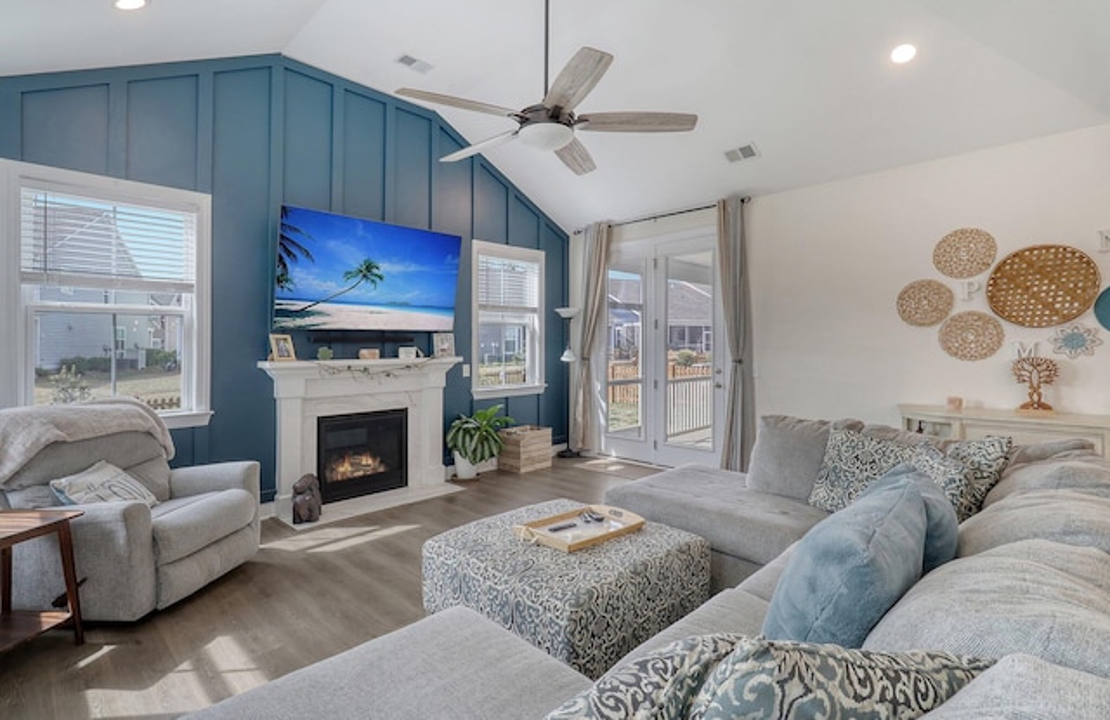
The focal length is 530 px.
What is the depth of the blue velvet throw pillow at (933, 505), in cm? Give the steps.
Edges: (889, 470), (953, 559)
Real size ≈ 28.7 cm
Size in the image = √((953 - 889)² + (559 - 470)²) = 110 px
Distance from the camera = focal length × real size / size in the image = 530 × 28.7 / 110 = 138.3 cm
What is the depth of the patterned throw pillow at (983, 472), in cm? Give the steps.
Edges: (974, 439), (974, 514)
Real size ≈ 30.4 cm
Size in the image = 514 - 439 = 75 px
Distance from the camera = focal length × real size / size in the image = 530 × 30.4 / 75 = 214.8 cm
